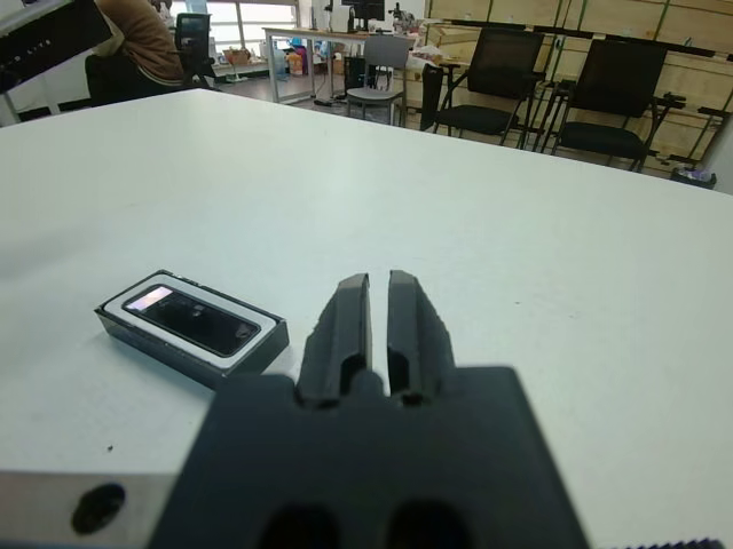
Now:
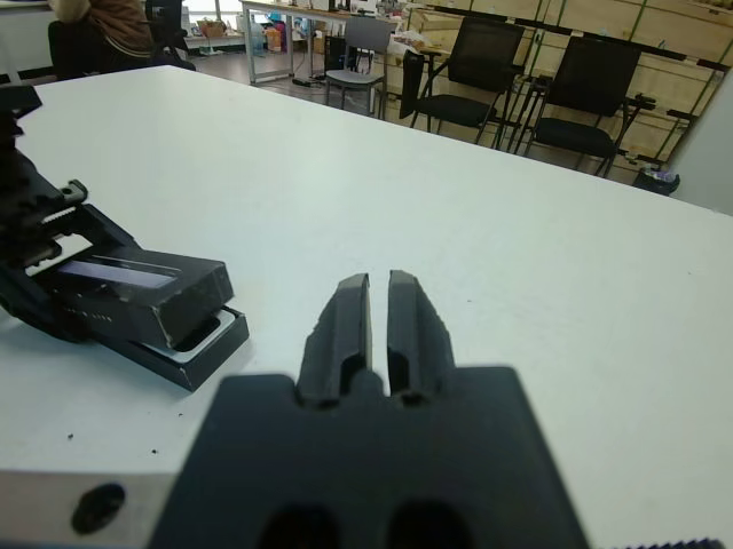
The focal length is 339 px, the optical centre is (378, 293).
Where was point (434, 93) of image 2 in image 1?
[454, 104]
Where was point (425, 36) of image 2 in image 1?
[443, 49]
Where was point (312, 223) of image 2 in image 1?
[345, 229]
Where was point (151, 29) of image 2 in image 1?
[181, 58]
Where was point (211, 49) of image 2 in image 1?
[236, 76]
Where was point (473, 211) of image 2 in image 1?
[510, 211]
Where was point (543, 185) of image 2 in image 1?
[581, 184]
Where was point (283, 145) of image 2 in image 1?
[312, 157]
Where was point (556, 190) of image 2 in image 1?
[595, 188]
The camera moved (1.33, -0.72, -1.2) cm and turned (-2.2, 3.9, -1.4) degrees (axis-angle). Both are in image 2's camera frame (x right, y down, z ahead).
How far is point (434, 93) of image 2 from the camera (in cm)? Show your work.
In image 1: (454, 104)
Lens distortion: small
With the camera's turn undone = (454, 104) rotated by (2.2, -3.9, 1.4) degrees = (436, 91)
Parallax in x = 436 - 434 = 2 px, too small to triangulate
Depth ≈ 247.6 cm
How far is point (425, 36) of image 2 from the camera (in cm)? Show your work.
In image 1: (443, 49)
Lens distortion: small
With the camera's turn undone = (443, 49) rotated by (2.2, -3.9, 1.4) degrees = (427, 33)
Parallax in y = 33 - 36 = -3 px, too small to triangulate
Depth ≈ 245.2 cm
